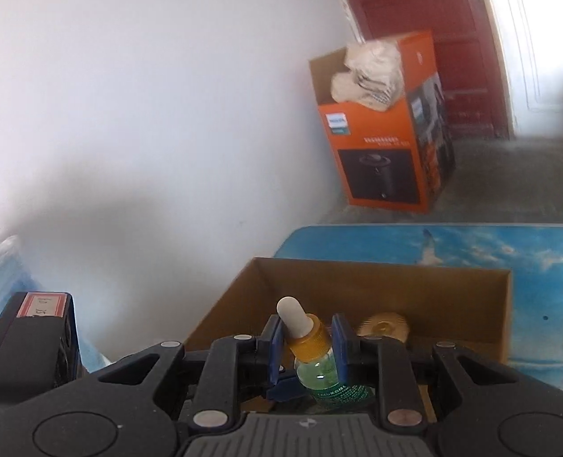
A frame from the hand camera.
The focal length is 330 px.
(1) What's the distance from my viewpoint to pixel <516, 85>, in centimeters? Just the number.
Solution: 132.4
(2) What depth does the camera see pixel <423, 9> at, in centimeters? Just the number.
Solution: 139.0
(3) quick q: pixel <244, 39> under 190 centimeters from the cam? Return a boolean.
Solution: True
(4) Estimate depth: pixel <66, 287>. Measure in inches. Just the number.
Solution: 28.8
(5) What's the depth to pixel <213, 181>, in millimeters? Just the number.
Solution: 1091
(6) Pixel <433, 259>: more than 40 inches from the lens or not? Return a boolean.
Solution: False
